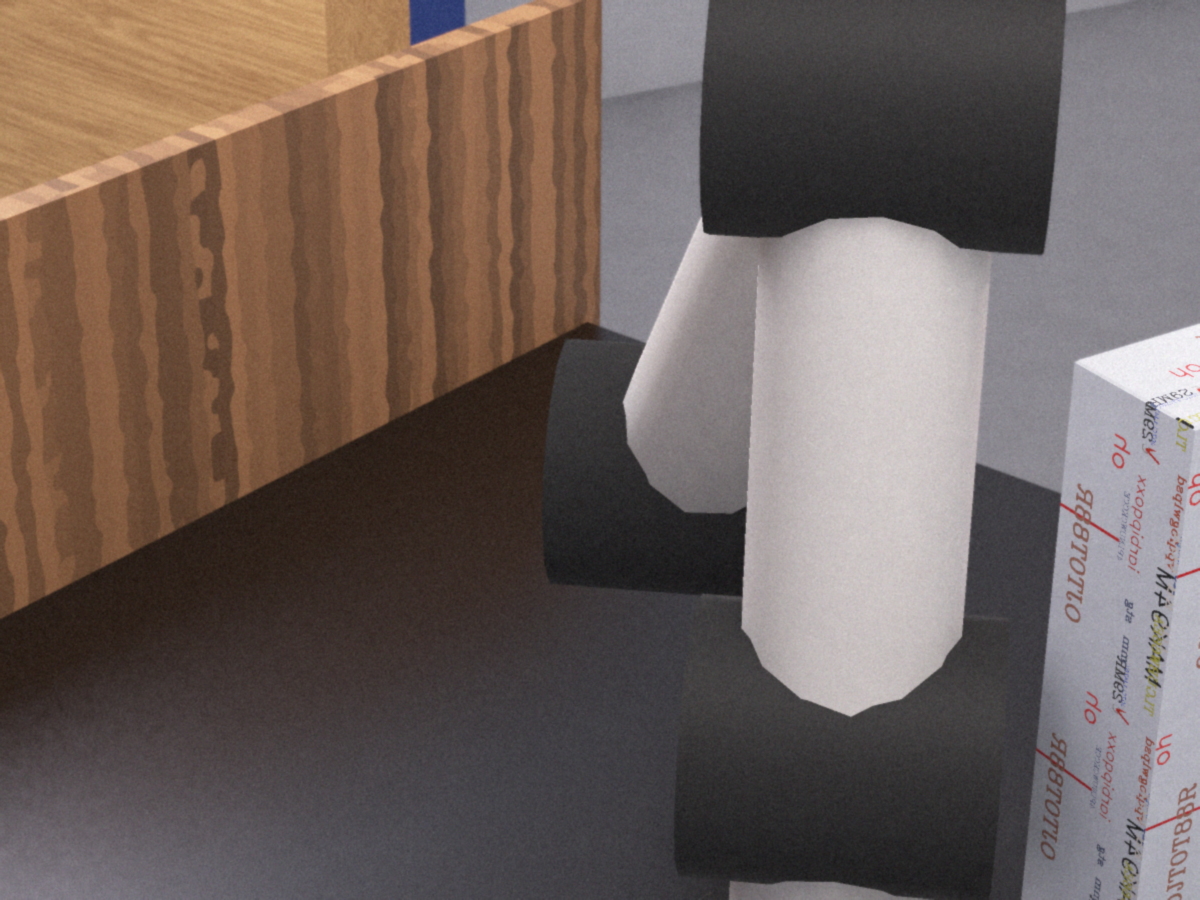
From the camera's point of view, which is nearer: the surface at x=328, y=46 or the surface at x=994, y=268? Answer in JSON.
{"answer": "surface at x=328, y=46"}
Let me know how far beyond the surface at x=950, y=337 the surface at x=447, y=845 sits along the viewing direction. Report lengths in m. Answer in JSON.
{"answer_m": 0.26}
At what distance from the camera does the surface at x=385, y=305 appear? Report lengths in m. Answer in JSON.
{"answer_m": 1.44}
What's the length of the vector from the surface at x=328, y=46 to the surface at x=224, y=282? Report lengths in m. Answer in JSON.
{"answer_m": 0.85}
